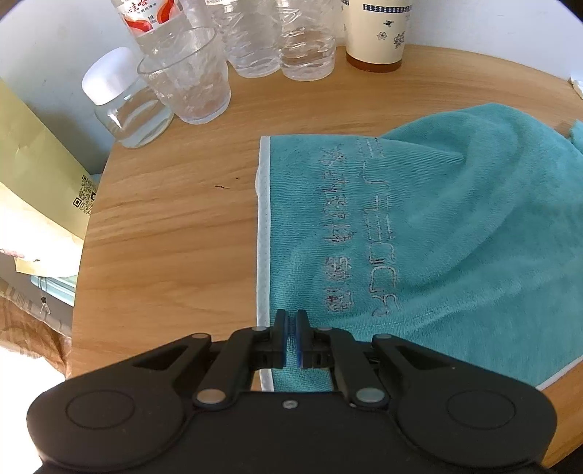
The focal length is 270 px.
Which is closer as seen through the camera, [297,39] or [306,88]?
[297,39]

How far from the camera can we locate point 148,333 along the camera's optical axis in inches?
7.01

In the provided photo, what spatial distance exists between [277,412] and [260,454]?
1.3 centimetres

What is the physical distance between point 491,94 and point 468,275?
23.8 cm

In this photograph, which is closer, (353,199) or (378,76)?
(353,199)

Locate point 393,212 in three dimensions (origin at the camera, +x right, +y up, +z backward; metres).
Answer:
(0.069, 0.026, -0.175)

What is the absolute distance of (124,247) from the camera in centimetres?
21.0

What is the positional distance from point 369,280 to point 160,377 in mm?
132

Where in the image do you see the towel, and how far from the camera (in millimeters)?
(437, 226), 166 millimeters

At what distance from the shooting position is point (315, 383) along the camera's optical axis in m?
0.141

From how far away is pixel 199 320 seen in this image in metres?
0.176

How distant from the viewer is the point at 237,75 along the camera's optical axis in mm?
273

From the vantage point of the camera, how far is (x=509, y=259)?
149 millimetres

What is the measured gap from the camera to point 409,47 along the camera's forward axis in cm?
25.5

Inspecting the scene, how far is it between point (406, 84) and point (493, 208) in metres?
0.163

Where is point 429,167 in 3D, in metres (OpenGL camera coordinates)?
(0.103, 0.062, -0.178)

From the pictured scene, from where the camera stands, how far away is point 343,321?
15.7 centimetres

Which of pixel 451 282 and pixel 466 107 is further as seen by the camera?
pixel 466 107
